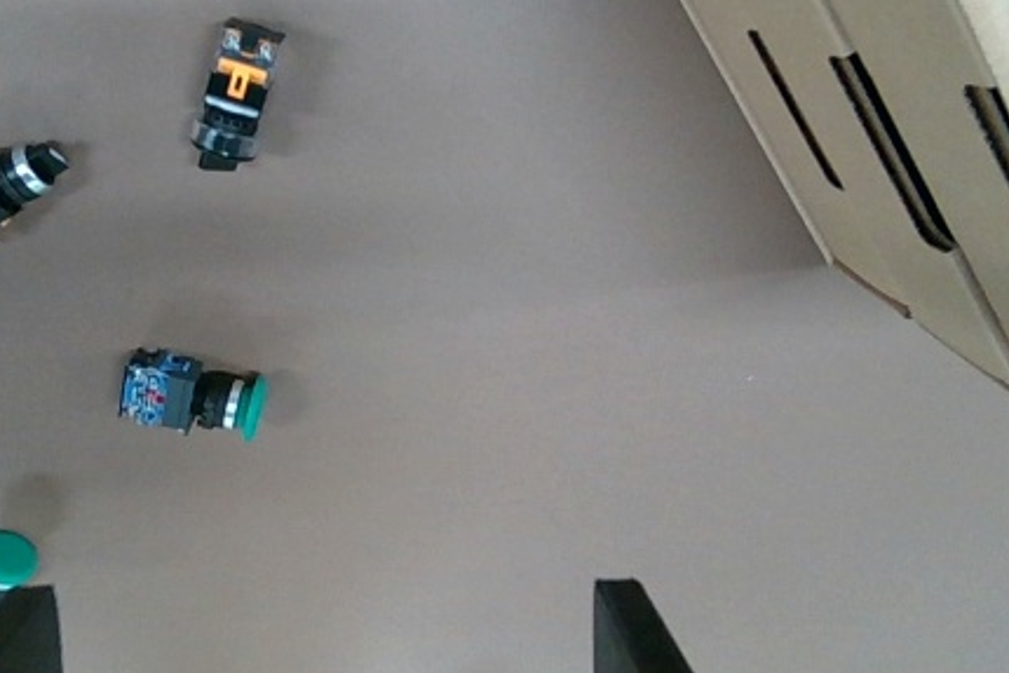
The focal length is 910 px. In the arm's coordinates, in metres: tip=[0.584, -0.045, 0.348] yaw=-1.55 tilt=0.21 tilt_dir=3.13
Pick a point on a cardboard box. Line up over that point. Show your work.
Cardboard box: pixel (949, 8)
Going straight down, the gripper lands at: (364, 170)
Gap right in the image ≈ 0.160 m
Gap up in the image ≈ 0.096 m
Image right, in the arm's axes = (cos(yaw), sin(yaw)) = (cos(-1.55), sin(-1.55)) = (0.021, -1.000)
Image up, in the arm's axes = (-sin(yaw), cos(yaw)) = (1.000, 0.021)
Move = gap right · image right + gap up · image up = 0.160 · (0.021, -1.000) + 0.096 · (1.000, 0.021) = (0.099, -0.158) m
New position = tip + move = (0.584, -0.045) + (0.099, -0.158) = (0.683, -0.203) m
Distance to move = √(0.099² + (-0.158)²) = 0.186 m
Lined up before moving (within 0.02 m)? 0.186 ≥ 0.02, so no
